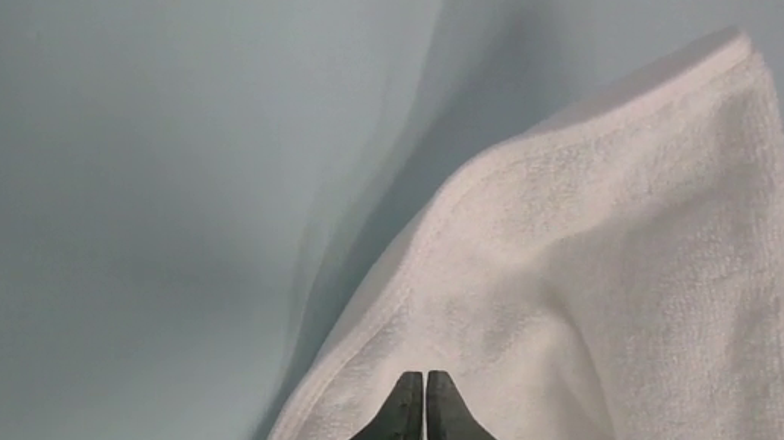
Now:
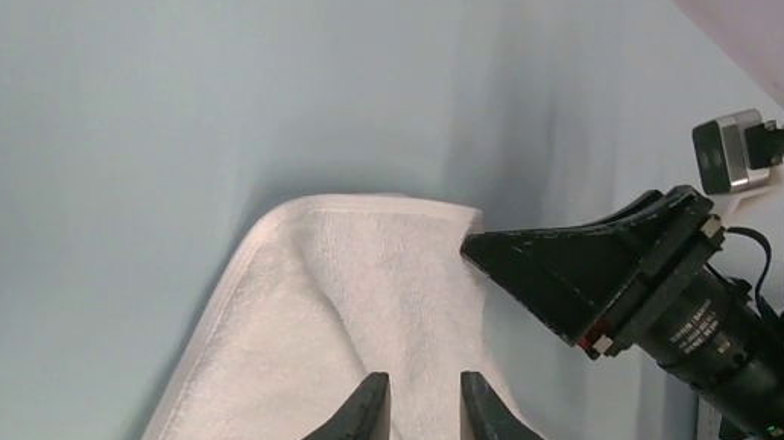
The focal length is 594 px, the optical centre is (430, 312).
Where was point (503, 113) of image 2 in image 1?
hidden
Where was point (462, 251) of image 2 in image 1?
moved
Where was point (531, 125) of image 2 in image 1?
hidden
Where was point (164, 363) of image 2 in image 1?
out of view
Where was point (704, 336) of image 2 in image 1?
out of view
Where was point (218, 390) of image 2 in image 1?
out of view
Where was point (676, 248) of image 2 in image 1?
out of view
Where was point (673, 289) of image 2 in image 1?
out of view
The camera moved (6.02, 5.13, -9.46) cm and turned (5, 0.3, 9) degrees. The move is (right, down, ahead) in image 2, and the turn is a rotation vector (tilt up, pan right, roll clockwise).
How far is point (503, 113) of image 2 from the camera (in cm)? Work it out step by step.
Same point in image 1: hidden, so can't triangulate
Depth by eye ≈ 38.9 cm
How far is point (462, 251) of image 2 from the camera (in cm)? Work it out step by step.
Same point in image 1: it moved, so can't triangulate
Depth by eye ≈ 32.2 cm
